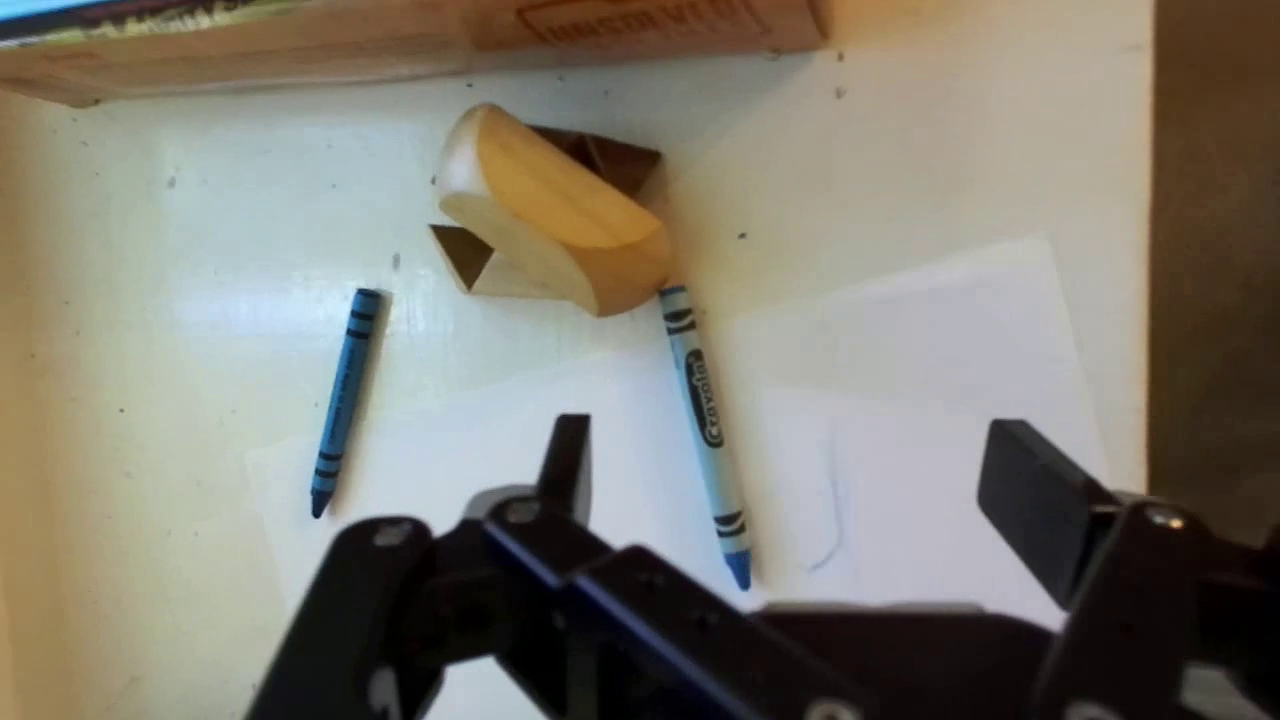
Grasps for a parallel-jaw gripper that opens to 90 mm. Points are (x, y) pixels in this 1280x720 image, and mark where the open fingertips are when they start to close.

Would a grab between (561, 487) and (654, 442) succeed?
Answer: No

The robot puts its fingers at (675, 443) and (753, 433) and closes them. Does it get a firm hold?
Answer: Yes

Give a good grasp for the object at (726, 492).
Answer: [[664, 447], [764, 427]]

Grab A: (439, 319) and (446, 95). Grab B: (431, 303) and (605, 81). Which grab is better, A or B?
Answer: B

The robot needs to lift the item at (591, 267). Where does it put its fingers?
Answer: [[533, 329], [590, 106]]

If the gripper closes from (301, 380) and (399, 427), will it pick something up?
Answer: Yes

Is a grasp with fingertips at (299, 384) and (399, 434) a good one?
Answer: Yes

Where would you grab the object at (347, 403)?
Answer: [[316, 394], [380, 422]]

